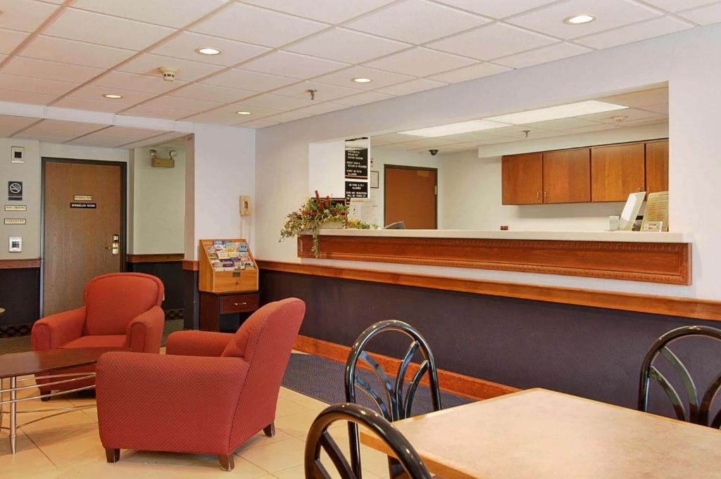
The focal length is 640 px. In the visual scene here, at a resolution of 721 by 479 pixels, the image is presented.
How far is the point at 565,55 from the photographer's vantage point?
4.28 m

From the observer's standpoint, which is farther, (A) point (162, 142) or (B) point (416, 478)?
(A) point (162, 142)

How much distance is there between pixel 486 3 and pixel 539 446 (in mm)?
2442

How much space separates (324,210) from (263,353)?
295 cm

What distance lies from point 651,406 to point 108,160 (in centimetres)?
747

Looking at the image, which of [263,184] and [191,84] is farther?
[263,184]

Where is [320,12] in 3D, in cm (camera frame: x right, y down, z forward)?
(-22, -124, 348)

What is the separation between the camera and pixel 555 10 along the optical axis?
11.3 feet

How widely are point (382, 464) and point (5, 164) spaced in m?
6.52

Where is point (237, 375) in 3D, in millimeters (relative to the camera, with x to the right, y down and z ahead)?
(-668, 742, 3467)

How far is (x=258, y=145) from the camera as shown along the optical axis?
24.9 ft

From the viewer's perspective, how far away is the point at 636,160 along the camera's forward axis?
22.8 ft

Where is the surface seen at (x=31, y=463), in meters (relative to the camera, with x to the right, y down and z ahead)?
(-1.88, 1.28, 3.65)

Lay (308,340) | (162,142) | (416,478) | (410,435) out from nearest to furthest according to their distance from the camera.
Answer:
1. (416,478)
2. (410,435)
3. (308,340)
4. (162,142)

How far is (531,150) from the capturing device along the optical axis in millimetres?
8000

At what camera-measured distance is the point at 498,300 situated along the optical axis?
15.8 ft

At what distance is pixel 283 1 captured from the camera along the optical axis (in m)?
3.33

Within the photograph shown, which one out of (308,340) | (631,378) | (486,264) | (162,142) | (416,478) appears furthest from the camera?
(162,142)

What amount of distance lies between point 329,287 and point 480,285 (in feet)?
6.81

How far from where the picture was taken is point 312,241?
6719mm

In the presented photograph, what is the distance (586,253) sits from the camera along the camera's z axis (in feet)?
13.8

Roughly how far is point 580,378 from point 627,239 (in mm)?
1005
